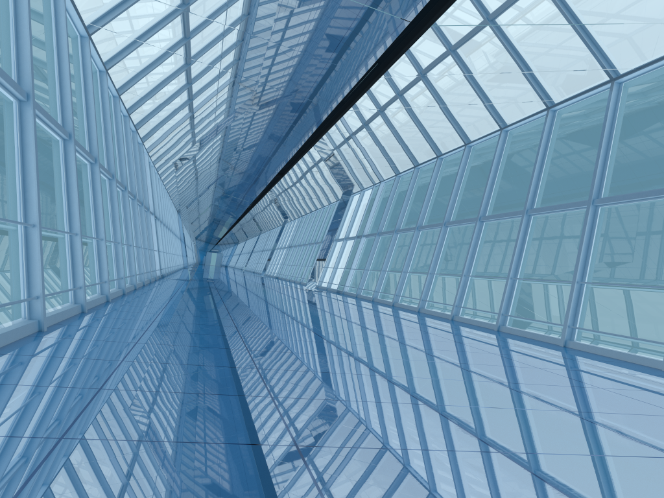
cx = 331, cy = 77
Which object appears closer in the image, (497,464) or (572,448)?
(497,464)

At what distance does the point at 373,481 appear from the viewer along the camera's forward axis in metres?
2.15

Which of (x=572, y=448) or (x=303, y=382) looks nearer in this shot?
(x=572, y=448)

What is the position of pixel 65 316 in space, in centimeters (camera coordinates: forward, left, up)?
(620, 301, -270)

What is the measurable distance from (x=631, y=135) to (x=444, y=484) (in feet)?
158

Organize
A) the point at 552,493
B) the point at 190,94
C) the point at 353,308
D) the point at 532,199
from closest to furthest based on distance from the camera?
the point at 552,493, the point at 532,199, the point at 190,94, the point at 353,308

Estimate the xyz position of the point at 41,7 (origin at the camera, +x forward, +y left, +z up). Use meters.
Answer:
(30.64, 16.19, 3.93)

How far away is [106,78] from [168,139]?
587cm

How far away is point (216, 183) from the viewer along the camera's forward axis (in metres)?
23.8

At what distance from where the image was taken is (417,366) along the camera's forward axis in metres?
5.13

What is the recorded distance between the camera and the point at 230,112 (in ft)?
40.3

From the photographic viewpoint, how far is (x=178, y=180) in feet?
87.0

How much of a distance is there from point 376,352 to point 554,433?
291 centimetres

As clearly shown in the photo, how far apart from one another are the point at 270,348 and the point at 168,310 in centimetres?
349

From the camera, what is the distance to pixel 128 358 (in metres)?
4.23

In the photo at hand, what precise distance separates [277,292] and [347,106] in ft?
32.7

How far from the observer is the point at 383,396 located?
369cm

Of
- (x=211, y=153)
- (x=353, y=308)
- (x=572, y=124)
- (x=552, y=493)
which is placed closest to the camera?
(x=552, y=493)

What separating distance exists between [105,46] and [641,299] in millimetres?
41985

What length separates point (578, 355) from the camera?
7224mm

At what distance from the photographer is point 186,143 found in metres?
17.2

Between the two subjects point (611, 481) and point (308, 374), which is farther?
point (308, 374)

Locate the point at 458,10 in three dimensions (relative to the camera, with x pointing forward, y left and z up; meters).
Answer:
(6.05, -1.39, 0.74)
